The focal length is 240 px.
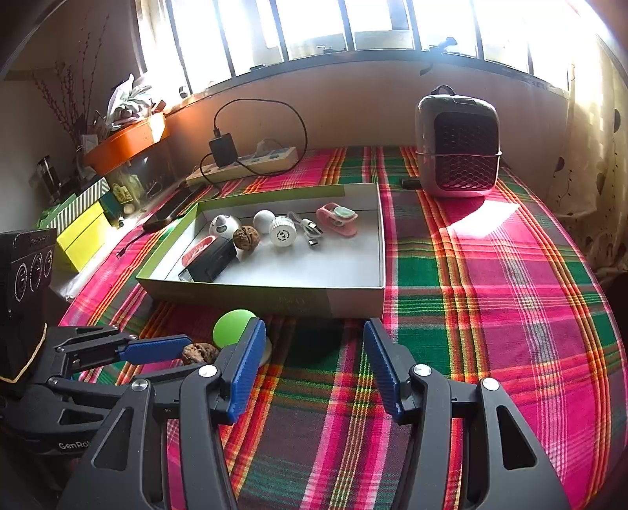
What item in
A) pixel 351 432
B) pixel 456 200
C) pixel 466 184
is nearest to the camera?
pixel 351 432

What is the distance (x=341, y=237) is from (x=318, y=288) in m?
0.102

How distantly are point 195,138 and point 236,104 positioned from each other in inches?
6.32

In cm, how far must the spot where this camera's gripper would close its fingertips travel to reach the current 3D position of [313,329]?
4.6

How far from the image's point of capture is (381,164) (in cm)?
38.3

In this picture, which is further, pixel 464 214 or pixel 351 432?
pixel 464 214

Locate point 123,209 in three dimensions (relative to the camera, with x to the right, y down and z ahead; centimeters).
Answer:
(-53.7, -15.3, 51.9)

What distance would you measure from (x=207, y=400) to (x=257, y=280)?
0.162 metres

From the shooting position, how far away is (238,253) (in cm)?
25.6

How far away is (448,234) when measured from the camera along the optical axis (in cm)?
21.9

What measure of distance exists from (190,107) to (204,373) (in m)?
0.671

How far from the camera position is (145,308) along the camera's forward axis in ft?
0.724

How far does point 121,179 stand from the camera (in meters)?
0.455

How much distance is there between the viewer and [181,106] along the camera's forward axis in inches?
19.07

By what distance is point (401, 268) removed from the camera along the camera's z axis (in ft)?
0.658

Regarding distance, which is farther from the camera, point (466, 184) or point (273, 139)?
point (273, 139)

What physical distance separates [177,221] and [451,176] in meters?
0.419

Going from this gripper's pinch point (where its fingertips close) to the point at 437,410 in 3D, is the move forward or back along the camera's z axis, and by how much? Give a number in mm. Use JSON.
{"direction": "back", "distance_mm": 75}

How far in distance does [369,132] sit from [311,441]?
52.9 cm

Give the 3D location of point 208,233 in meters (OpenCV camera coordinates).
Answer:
(-0.139, -0.039, 0.300)

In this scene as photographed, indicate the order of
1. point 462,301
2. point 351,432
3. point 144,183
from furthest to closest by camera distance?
point 144,183
point 462,301
point 351,432

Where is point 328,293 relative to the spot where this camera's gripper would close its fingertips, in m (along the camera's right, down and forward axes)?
(0.009, -0.017, 0.027)

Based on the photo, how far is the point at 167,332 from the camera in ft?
0.627

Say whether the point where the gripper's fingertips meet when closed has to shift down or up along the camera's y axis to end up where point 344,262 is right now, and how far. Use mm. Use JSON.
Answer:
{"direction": "up", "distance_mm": 37}

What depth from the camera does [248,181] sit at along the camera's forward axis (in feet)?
1.397

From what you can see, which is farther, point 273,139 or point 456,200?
point 273,139

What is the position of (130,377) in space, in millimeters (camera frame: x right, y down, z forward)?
(-168, 106, 157)
